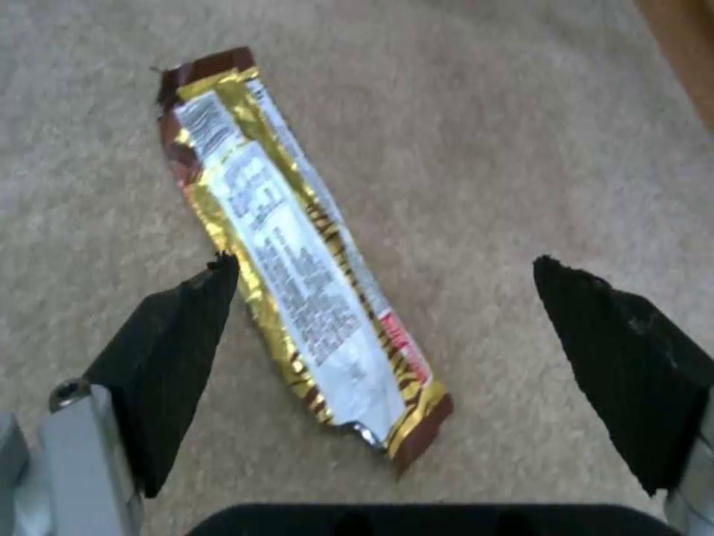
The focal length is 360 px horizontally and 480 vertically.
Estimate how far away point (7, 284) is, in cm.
15.1
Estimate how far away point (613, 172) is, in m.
0.332
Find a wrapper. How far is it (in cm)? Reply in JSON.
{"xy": [298, 260], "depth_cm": 18.6}
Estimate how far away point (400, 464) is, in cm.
17.2
